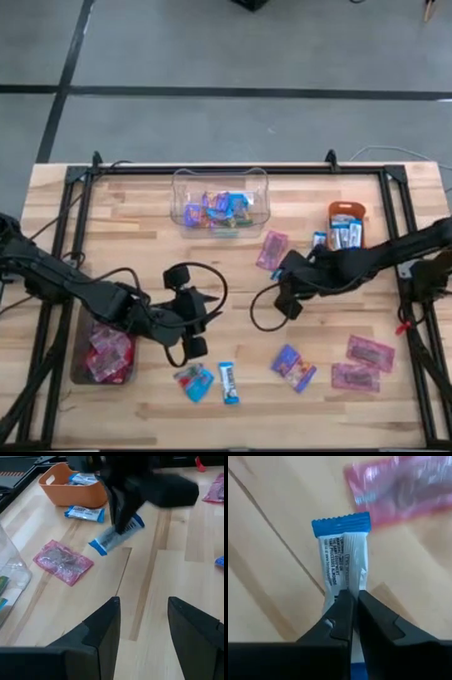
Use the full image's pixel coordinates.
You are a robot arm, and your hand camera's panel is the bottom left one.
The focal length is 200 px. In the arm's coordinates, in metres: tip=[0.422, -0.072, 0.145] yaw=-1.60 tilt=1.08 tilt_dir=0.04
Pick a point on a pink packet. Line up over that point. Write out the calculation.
Pink packet: at (63, 561)
Where the gripper would land: (152, 676)
Error right in the picture: about -0.138 m
Error up in the picture: about 0.185 m
Picture right, in the arm's axes = (cos(yaw), sin(yaw)) = (cos(-1.60), sin(-1.60)) = (-0.029, -1.000)
Picture up, in the arm's axes = (-sin(yaw), cos(yaw)) = (1.000, -0.029)
Move = error right * picture right + error up * picture up = -0.138 * (-0.029, -1.000) + 0.185 * (1.000, -0.029) = (0.189, 0.133) m
Goal = tip + move = (0.422, -0.072) + (0.189, 0.133) = (0.611, 0.061) m
Distance to move = sqrt(0.189^2 + 0.133^2) = 0.231 m
Lined up to begin with (within 0.02 m)? 0.231 >= 0.02, so no
